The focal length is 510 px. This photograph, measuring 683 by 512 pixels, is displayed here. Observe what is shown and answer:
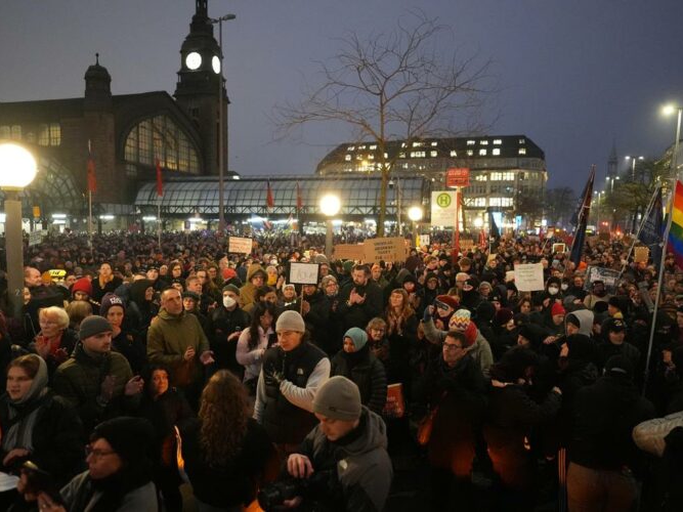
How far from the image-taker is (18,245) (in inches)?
201

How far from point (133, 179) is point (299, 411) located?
57.8 meters

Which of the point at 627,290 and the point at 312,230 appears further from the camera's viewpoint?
the point at 312,230

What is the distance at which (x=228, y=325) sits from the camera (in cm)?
676

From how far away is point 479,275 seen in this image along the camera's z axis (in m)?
14.0

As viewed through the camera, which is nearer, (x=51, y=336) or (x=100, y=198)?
(x=51, y=336)

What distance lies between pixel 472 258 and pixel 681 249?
10.9m

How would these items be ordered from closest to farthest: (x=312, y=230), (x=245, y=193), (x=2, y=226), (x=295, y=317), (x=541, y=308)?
(x=295, y=317), (x=541, y=308), (x=2, y=226), (x=245, y=193), (x=312, y=230)

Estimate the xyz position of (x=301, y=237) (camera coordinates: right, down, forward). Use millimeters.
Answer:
(-3173, -1502, 40406)

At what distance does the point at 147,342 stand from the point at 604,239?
1433 inches

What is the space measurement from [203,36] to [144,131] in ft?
64.3

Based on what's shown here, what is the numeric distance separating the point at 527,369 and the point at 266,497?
105 inches

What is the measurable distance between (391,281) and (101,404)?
7.98 m

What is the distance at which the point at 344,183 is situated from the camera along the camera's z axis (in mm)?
55303

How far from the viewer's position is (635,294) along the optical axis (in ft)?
32.7

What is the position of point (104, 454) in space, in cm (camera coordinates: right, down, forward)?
(-117, 98, 250)

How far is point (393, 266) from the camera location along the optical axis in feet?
45.2

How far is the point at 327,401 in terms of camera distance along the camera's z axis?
2743mm

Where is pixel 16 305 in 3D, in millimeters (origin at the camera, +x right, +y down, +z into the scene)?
(-3335, 510, 5174)

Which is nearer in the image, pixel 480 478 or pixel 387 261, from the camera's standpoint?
pixel 480 478

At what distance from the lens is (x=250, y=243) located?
42.5 ft

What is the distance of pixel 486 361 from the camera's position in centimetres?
553

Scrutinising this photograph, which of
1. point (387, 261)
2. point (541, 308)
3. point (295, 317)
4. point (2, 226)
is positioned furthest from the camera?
point (2, 226)
